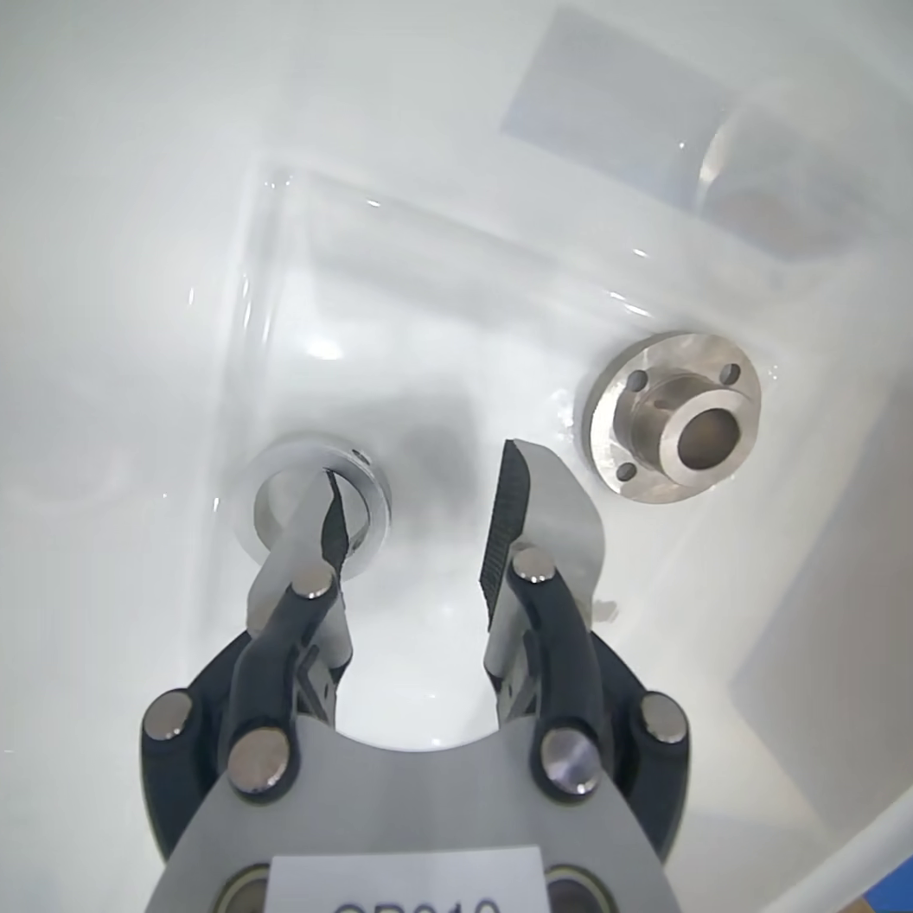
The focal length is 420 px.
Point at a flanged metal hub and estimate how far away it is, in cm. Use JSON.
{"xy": [672, 417], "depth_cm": 13.1}
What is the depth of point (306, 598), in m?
0.083
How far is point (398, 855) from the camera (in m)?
0.049
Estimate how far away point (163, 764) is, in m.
0.062
